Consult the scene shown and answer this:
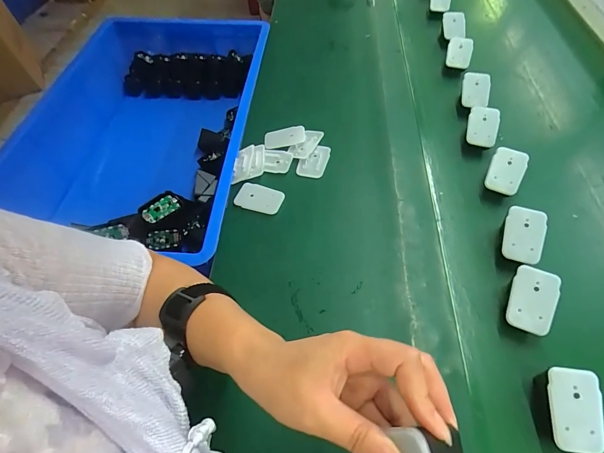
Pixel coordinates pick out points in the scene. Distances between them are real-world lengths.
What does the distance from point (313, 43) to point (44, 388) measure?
2.668 ft

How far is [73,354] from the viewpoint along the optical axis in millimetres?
192

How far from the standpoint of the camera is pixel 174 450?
20.7 cm

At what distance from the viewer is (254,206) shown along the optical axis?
0.491 metres

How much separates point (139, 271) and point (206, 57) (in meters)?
0.623

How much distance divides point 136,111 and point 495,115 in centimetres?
77.0

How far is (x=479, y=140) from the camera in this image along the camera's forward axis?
1.645 ft

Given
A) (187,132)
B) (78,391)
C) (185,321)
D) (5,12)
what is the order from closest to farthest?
(78,391)
(185,321)
(187,132)
(5,12)

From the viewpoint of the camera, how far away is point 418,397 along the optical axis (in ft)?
0.616

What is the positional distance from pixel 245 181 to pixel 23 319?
0.362 meters

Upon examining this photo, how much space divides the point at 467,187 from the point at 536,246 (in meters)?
0.127

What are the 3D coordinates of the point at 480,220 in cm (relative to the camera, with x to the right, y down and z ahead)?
(24.3, -0.8, 46.0)

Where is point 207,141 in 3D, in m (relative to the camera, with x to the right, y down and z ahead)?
(-0.193, -0.174, 0.691)

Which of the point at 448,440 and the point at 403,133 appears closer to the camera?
the point at 448,440

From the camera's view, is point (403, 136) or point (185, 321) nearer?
point (185, 321)

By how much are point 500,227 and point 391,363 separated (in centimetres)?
33.1

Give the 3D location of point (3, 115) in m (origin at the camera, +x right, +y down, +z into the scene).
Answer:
(-1.295, -0.480, 1.465)

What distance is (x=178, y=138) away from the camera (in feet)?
2.593

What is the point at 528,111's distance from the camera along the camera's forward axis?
1.851 feet

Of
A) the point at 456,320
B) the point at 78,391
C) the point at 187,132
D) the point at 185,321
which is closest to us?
the point at 78,391

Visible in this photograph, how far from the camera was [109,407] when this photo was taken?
19.1cm

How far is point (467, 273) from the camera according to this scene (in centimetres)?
42.2

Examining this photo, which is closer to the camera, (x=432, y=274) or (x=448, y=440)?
(x=448, y=440)
